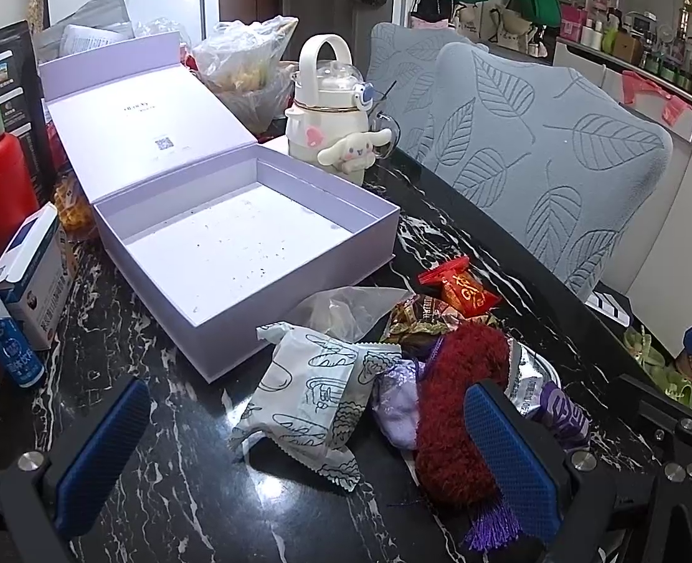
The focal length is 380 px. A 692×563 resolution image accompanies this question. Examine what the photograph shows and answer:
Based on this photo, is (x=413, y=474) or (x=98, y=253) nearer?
(x=413, y=474)

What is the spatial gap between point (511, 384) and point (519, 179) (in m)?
0.425

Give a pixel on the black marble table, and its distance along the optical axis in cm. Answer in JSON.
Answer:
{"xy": [194, 532], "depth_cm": 17.7}

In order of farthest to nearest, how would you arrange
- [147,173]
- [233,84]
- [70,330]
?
[233,84] → [147,173] → [70,330]

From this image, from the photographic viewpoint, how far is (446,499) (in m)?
0.189

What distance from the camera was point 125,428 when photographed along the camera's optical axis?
3.39 inches

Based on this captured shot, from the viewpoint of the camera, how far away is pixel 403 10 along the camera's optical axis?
1.660 meters

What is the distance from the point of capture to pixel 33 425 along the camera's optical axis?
7.84 inches

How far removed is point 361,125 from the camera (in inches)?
16.01

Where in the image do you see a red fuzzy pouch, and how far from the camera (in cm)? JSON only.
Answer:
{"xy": [455, 407], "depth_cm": 19.1}

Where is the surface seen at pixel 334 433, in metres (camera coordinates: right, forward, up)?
(-0.005, 0.202, -0.085)

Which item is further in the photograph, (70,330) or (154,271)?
(154,271)

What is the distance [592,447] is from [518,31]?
2594mm

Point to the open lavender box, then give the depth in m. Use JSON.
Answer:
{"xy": [242, 245], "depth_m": 0.379}

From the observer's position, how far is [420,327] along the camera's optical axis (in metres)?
0.266

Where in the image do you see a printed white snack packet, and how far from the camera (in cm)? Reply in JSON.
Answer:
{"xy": [311, 395], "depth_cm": 19.7}

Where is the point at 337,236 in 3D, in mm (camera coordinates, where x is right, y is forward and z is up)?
(-9, 404, 47)

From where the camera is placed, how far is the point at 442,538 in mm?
189

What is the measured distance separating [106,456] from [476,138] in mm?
649

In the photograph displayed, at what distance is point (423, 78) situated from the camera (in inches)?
34.01

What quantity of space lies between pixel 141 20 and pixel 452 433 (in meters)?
1.170
